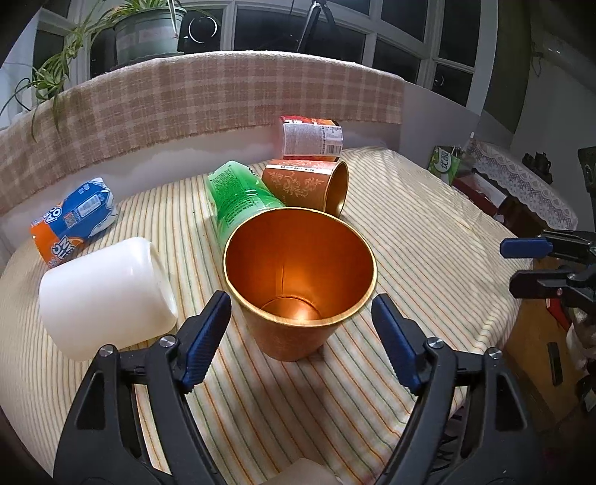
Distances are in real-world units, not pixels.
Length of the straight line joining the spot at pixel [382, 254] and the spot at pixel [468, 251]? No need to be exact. about 0.13m
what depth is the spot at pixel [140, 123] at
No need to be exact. about 0.24m
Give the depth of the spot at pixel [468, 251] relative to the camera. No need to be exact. about 0.24m
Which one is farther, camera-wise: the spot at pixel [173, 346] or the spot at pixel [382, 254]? the spot at pixel [382, 254]
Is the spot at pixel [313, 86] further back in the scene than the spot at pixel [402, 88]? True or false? false
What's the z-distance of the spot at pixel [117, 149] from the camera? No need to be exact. about 0.24m
